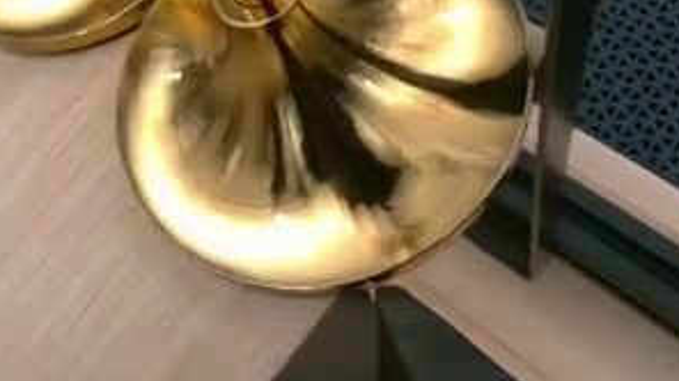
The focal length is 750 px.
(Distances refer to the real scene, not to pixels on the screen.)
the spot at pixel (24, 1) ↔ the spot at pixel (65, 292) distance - 54 millimetres
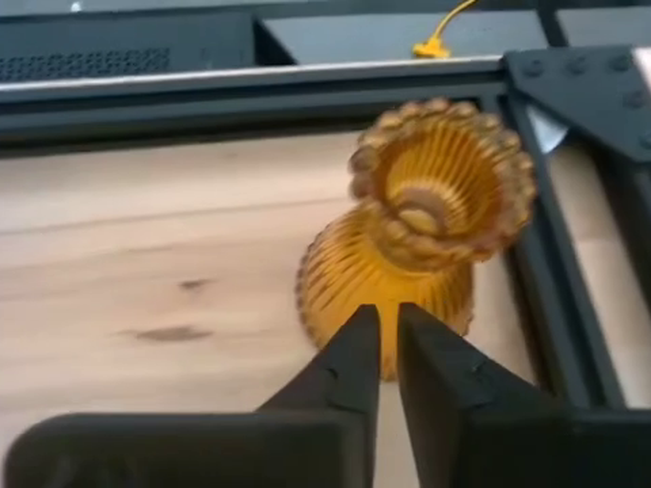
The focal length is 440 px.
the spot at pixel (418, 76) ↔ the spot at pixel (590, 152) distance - 88 millimetres
